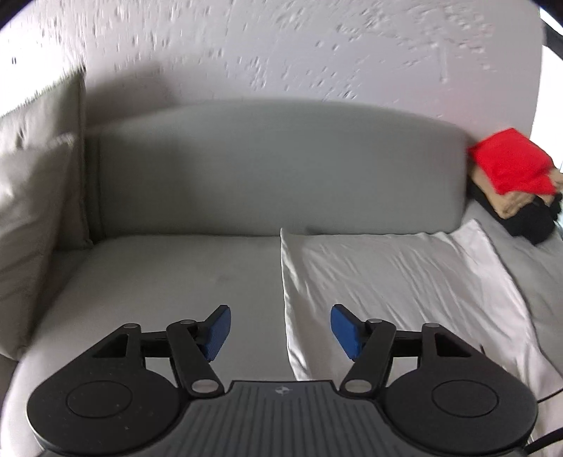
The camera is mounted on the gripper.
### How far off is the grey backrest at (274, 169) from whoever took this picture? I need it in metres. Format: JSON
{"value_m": 0.471}

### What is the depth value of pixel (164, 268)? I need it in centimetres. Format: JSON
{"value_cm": 41.3}

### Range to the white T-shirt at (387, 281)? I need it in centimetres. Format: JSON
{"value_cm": 38.4}

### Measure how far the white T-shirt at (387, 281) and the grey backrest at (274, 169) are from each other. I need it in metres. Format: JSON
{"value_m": 0.280}

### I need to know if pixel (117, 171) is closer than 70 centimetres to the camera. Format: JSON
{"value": true}

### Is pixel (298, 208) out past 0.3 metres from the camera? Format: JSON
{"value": true}

